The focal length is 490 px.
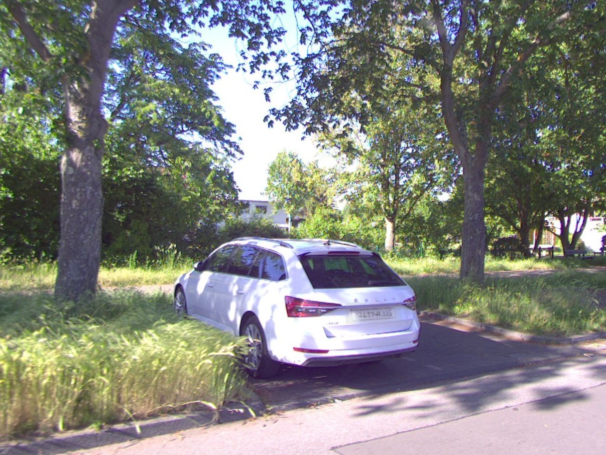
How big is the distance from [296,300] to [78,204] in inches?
133

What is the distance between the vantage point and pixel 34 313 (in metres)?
5.49

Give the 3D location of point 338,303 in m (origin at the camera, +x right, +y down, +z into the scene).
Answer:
(0.35, 0.72, 4.87)

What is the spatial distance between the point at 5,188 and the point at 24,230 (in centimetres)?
146

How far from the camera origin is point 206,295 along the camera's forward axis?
6678 millimetres

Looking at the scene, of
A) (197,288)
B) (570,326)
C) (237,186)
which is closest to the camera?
(197,288)

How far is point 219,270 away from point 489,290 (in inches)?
234

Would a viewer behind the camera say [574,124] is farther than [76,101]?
Yes

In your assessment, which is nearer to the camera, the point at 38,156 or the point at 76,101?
the point at 76,101

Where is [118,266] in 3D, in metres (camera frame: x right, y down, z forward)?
(-5.76, 1.16, 15.11)

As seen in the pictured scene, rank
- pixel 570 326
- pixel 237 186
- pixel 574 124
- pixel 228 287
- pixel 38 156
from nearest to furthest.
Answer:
pixel 228 287
pixel 570 326
pixel 574 124
pixel 38 156
pixel 237 186

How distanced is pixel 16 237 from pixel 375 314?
12538 mm

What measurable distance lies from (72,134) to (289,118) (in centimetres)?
442

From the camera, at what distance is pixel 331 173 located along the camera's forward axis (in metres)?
22.7

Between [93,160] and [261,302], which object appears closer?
[261,302]

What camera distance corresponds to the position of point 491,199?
2875cm

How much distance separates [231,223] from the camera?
19.3 metres

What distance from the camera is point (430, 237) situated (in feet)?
72.5

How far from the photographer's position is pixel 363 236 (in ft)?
70.1

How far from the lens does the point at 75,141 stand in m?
6.32

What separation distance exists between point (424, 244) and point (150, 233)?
12446 millimetres

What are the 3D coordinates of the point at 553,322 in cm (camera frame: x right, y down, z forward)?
(417, 152, 829)

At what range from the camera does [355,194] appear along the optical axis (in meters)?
22.7
